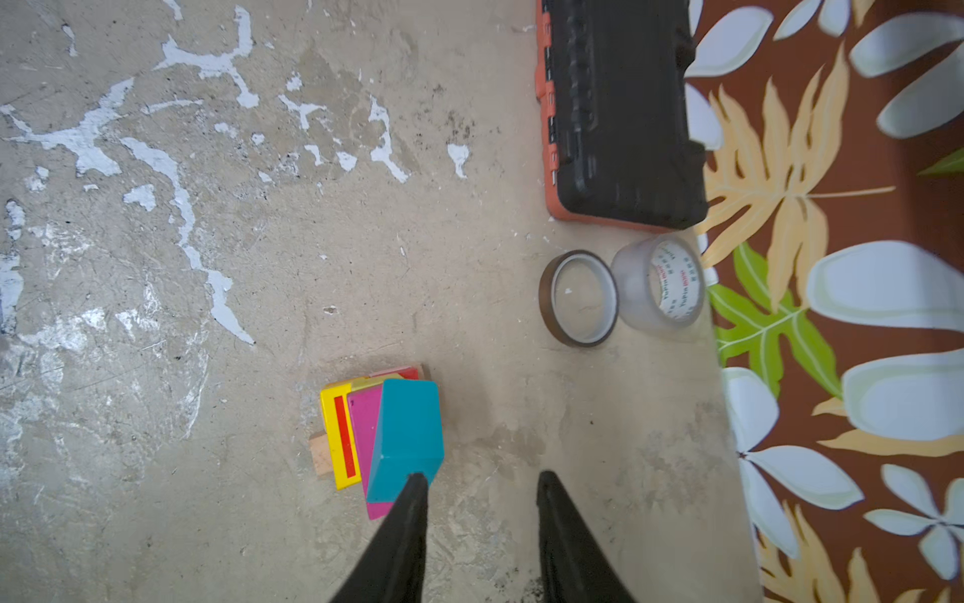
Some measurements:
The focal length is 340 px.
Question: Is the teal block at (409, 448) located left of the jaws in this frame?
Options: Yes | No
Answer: Yes

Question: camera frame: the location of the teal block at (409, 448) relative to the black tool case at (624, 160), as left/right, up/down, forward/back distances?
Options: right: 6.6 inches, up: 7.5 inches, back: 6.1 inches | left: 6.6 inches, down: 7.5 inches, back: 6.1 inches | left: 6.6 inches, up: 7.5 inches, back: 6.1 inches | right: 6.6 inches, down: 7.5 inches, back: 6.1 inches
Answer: left: 6.6 inches, down: 7.5 inches, back: 6.1 inches

